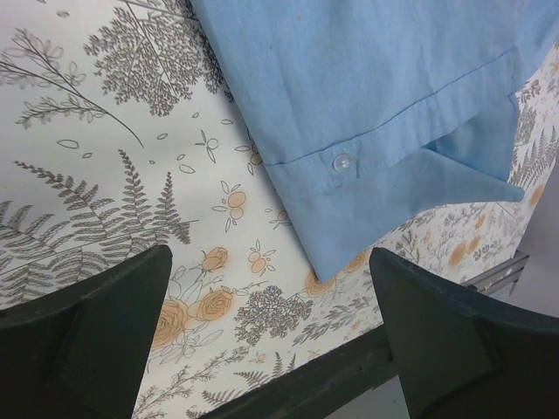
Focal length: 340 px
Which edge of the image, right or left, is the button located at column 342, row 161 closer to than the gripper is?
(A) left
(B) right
(B)
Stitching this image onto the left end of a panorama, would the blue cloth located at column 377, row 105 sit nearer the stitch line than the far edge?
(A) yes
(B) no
(A)
